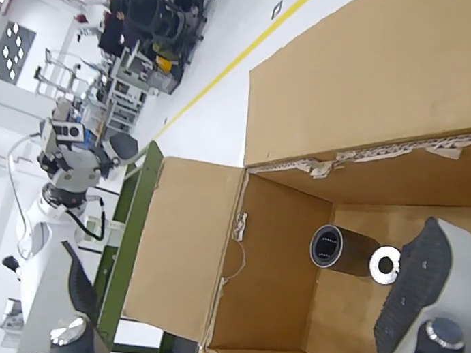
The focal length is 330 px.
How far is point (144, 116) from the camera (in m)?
4.731
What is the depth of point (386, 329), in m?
0.091
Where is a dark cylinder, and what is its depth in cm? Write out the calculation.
Pixel: (333, 240)
Endpoints: (336, 270), (349, 230)
Apparent span = sqrt((349 - 336)^2 + (270 - 230)^2) = 42 px
Real span ≈ 4.8 cm
Distance = focal length * real span / apparent span = 330 * 4.8 / 42 = 37.7 cm
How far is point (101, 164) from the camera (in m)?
0.523
